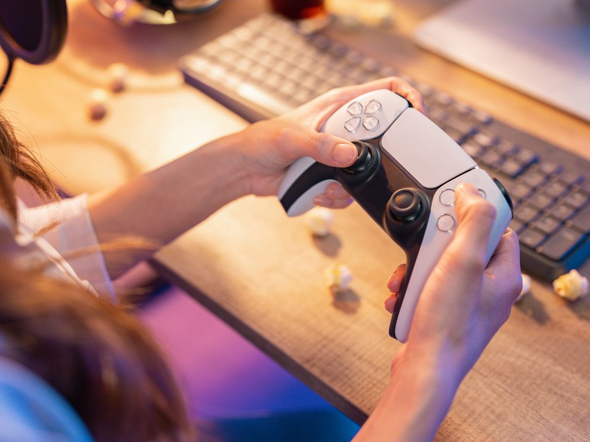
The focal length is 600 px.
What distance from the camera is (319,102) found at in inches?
21.2

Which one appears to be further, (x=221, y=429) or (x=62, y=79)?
(x=62, y=79)

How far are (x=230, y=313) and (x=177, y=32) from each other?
46cm

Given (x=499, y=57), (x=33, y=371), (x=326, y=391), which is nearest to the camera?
(x=33, y=371)

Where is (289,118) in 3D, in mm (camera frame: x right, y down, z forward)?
(-5, -92, 541)

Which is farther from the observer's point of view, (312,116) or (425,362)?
(312,116)

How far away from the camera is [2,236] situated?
307 millimetres

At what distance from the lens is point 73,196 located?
64 cm

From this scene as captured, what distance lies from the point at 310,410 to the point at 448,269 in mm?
335

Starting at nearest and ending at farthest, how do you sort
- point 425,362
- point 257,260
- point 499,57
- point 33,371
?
point 33,371
point 425,362
point 257,260
point 499,57

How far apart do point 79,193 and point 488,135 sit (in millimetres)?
421

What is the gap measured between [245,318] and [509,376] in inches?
8.3

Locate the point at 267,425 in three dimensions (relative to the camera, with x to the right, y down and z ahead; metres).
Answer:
(-0.03, 0.22, 0.64)

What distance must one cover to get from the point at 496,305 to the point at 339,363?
0.14 meters

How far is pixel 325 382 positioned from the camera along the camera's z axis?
459 mm

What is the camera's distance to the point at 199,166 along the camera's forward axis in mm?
578

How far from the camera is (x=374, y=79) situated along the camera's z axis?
25.9 inches

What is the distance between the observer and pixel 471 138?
0.59m

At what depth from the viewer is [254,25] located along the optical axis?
2.47ft

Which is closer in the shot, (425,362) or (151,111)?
(425,362)

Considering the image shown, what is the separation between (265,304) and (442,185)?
18cm

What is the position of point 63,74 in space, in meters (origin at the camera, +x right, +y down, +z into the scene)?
(-0.30, -0.19, 0.76)

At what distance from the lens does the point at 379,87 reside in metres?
0.53
